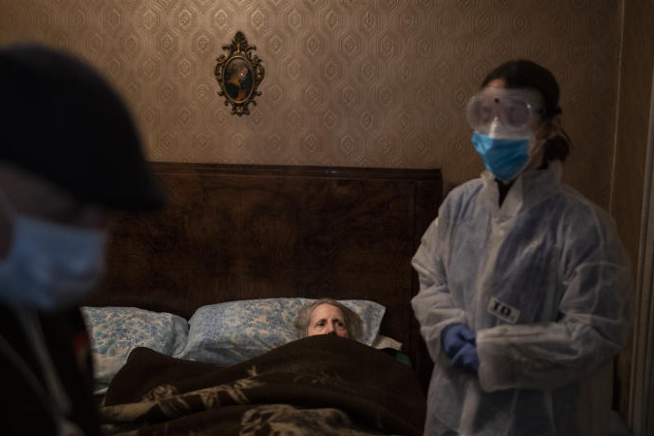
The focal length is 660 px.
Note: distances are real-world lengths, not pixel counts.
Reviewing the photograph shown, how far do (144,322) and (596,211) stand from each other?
79.1 inches

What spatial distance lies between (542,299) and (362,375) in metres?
1.00

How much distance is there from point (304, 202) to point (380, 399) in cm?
110

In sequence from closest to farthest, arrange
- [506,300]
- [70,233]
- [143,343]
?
[70,233] < [506,300] < [143,343]

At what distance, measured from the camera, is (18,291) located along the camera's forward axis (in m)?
0.73

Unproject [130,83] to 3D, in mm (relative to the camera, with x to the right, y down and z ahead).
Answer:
(-918, -626, 3090)

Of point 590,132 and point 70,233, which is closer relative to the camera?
point 70,233

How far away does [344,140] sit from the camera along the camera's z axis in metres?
3.04

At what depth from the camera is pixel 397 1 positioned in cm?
293

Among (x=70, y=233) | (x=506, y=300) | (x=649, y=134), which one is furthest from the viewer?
(x=649, y=134)

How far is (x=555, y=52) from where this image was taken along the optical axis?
2.87 m

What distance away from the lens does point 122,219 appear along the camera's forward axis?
3053 mm

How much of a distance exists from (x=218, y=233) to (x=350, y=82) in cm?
91

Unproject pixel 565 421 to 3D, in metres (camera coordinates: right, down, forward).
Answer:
(0.52, 0.45, 1.47)

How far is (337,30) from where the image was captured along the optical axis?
2.97 metres

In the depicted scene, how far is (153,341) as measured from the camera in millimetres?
2750

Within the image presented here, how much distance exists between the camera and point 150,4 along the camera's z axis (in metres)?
3.03

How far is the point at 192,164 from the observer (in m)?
3.07

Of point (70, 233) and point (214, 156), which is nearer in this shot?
point (70, 233)

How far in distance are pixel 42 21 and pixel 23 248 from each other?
273cm

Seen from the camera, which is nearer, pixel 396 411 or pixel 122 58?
pixel 396 411

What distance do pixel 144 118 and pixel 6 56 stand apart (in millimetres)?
2549

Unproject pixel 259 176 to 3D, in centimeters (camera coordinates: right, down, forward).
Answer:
(-31, -19, 302)
